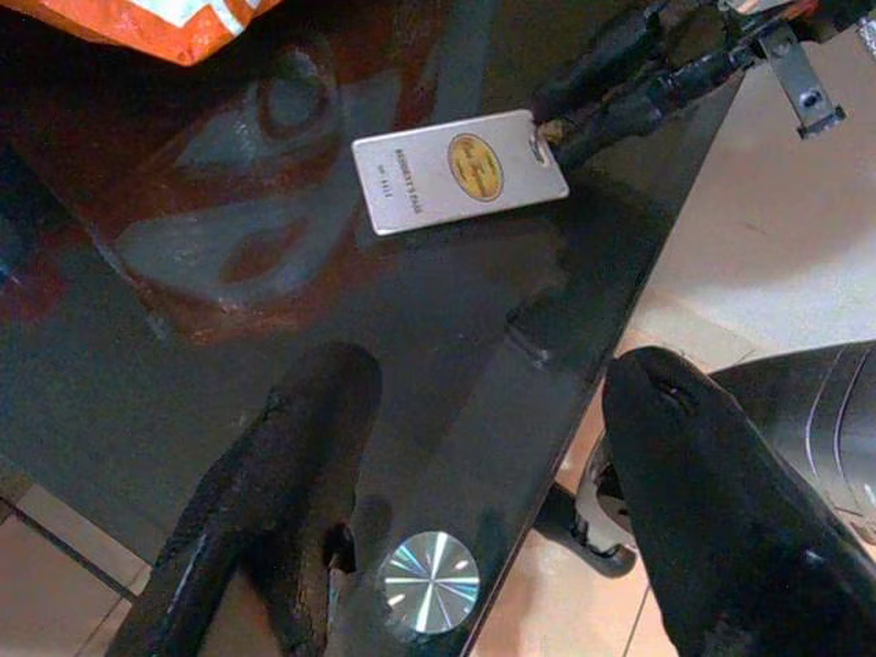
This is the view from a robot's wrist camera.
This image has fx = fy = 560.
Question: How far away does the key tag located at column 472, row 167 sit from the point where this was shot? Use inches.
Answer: 9.8

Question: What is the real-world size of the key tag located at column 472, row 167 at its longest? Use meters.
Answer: 0.086

